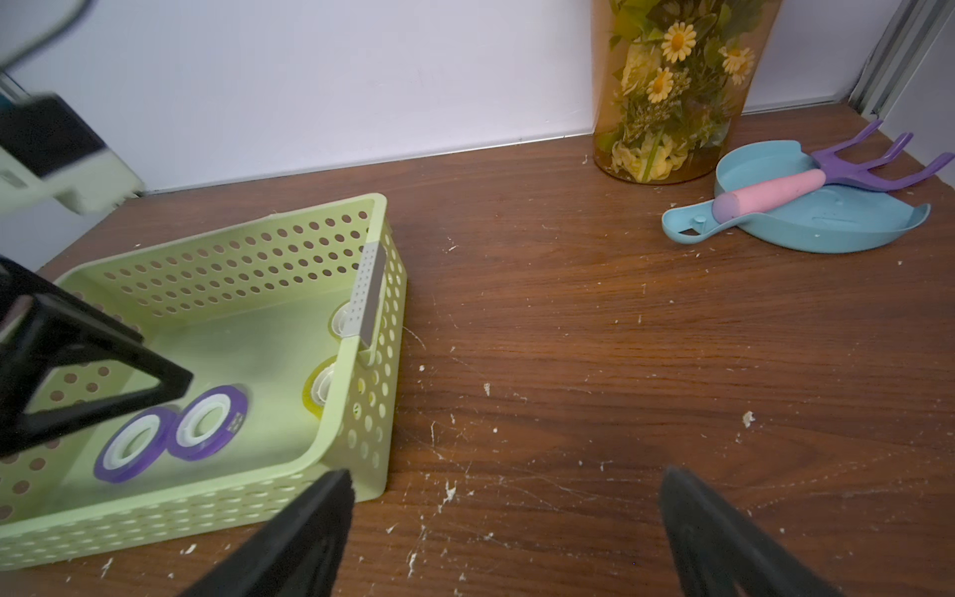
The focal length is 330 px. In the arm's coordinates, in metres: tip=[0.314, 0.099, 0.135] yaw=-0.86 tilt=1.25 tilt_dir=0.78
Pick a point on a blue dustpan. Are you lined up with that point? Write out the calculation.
Blue dustpan: at (840, 218)
Going straight down, the gripper lands at: (548, 569)
Error right in the image ~ 0.275 m
Error up in the image ~ 0.220 m
Image right, in the arm's axes = (cos(yaw), sin(yaw)) = (cos(-0.86), sin(-0.86)) = (0.652, -0.758)
Image up, in the arm's axes = (-sin(yaw), cos(yaw)) = (0.758, 0.652)
Move = error right * image right + error up * image up = 0.275 * (0.652, -0.758) + 0.220 * (0.758, 0.652) = (0.346, -0.065) m
New position = tip + move = (0.314, 0.099) + (0.346, -0.065) = (0.660, 0.034) m
Length of the move = sqrt(0.346**2 + (-0.065)**2) = 0.352 m
Lined up (within 0.02 m)? 0.352 >= 0.02, so no
